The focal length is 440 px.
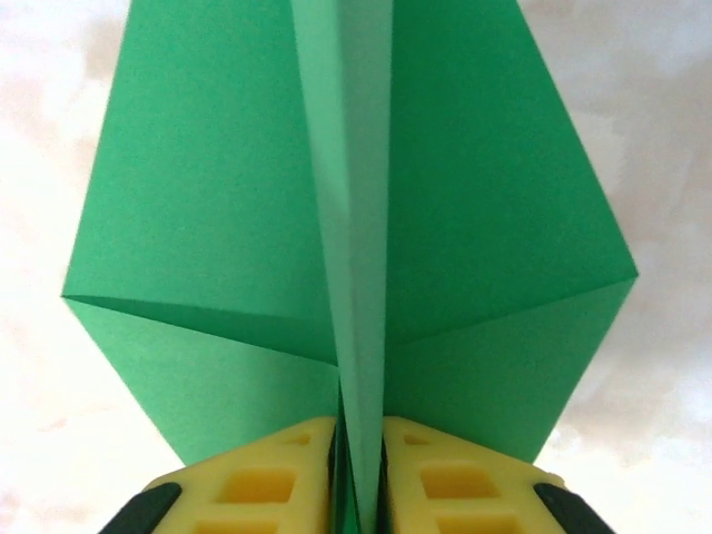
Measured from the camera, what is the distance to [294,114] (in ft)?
0.26

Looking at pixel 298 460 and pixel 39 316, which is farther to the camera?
pixel 39 316

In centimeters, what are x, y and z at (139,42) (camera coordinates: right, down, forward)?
(-3.8, -4.0, 7.6)

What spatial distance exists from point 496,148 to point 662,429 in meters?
0.08

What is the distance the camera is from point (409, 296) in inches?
3.19

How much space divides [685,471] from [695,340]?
33 millimetres

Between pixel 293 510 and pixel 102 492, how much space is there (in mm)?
85

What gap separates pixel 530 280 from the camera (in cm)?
8.0

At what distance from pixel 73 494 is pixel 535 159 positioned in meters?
0.14

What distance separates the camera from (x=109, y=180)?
8.0 centimetres

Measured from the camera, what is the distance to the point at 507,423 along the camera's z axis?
0.09 meters

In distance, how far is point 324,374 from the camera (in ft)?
0.28

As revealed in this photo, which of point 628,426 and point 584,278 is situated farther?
point 628,426

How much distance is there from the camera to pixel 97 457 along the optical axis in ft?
0.37

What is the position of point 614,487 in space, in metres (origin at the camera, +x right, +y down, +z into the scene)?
(0.064, 0.054, 0.107)

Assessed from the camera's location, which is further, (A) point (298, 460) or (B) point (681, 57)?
(B) point (681, 57)

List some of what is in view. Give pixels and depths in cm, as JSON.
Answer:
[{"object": "paper plane", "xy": [210, 221], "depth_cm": 8.1}]

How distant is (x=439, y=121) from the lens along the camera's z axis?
0.250ft
